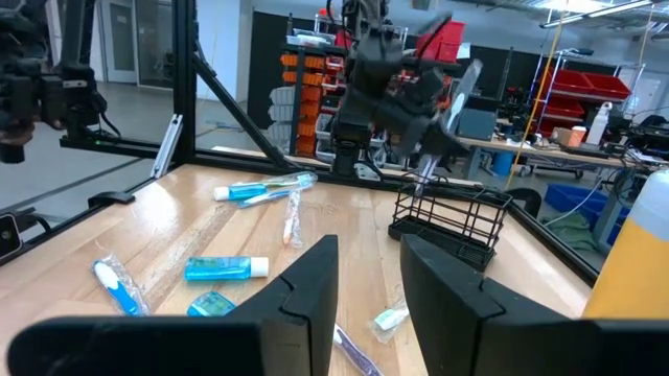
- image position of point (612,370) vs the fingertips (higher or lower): lower
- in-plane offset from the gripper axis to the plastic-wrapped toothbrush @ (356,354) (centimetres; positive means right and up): [0.8, -18.6]
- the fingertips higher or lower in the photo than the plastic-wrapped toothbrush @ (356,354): higher
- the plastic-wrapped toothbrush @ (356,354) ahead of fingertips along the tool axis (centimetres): 13.1
